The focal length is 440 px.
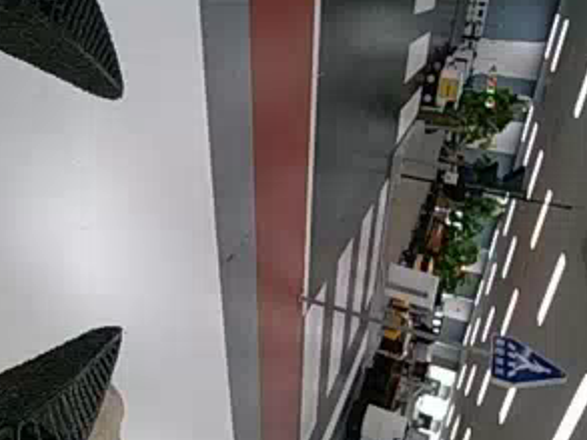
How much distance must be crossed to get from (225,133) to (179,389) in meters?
1.626

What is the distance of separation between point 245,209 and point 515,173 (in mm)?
5213

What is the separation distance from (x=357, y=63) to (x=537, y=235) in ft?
20.910

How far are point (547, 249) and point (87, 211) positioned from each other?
8361 mm

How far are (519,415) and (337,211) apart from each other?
4.709 metres

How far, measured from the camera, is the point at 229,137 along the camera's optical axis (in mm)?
2067

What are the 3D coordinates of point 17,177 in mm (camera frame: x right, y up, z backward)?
(-184, 29, -288)

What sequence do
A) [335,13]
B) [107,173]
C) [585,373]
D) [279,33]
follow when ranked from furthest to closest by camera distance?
1. [585,373]
2. [335,13]
3. [279,33]
4. [107,173]

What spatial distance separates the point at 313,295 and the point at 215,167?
2.374 meters

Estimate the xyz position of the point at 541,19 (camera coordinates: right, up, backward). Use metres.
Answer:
(7.501, 6.085, -12.819)

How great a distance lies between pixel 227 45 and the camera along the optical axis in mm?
1888

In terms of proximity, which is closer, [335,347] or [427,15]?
[335,347]

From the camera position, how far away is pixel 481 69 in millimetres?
14091

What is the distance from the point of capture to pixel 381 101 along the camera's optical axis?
5.126m

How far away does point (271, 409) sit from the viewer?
365.3 cm

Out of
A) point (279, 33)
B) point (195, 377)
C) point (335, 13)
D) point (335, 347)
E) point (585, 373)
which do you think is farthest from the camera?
point (335, 347)

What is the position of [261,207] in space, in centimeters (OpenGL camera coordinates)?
(-19.0, 7.8, -258.2)

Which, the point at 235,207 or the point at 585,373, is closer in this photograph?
the point at 235,207

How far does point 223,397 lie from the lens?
66.7cm

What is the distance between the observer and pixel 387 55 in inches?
193.20

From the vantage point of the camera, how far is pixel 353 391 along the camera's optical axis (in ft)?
26.182

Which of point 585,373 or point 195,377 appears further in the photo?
point 585,373

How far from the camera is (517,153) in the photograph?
41.416 feet
